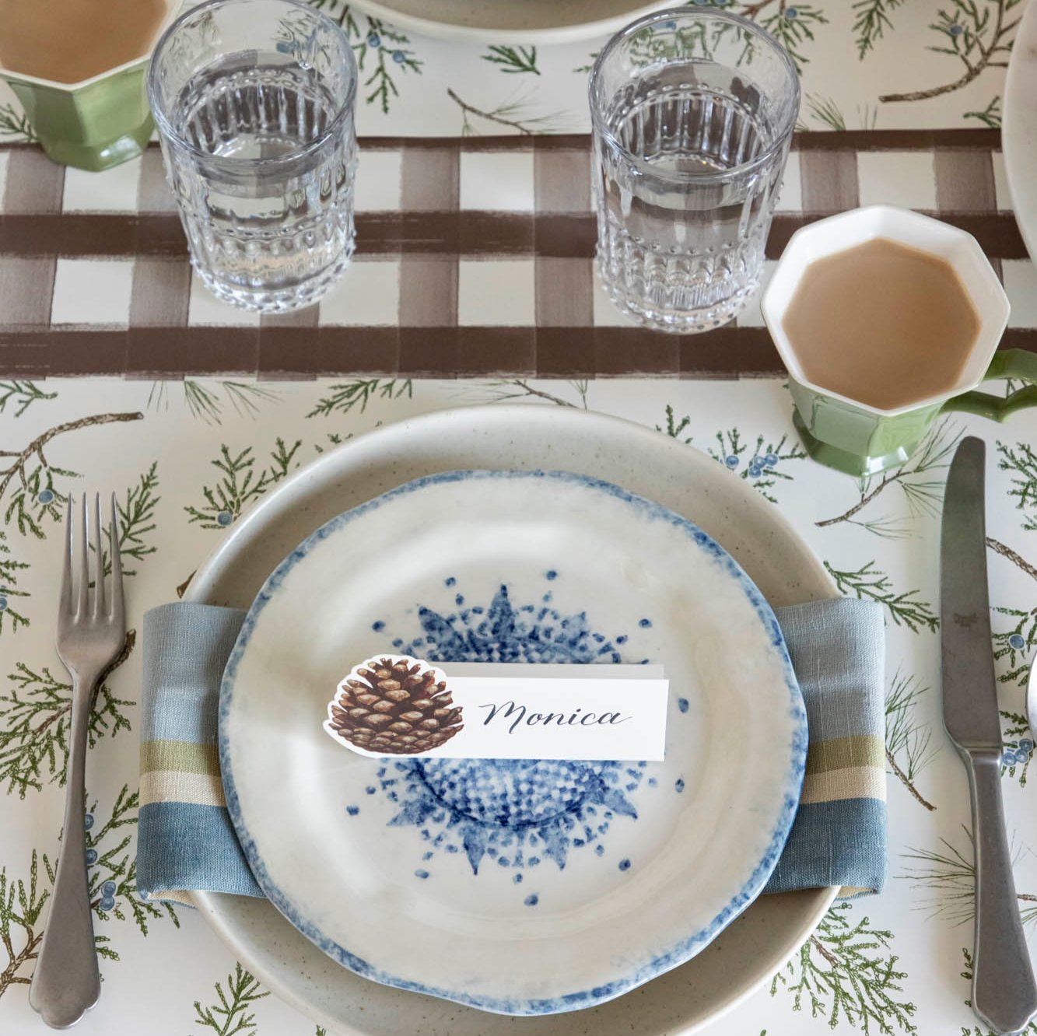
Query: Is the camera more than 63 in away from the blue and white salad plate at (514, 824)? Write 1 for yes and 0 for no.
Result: 0
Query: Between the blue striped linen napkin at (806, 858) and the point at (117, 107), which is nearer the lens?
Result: the blue striped linen napkin at (806, 858)
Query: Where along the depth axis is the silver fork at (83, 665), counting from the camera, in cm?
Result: approximately 72.8 cm
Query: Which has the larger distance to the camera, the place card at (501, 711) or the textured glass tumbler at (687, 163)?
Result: the textured glass tumbler
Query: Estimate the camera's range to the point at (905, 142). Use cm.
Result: approximately 83.6 cm
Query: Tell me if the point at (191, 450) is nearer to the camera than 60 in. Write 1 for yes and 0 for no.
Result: 1
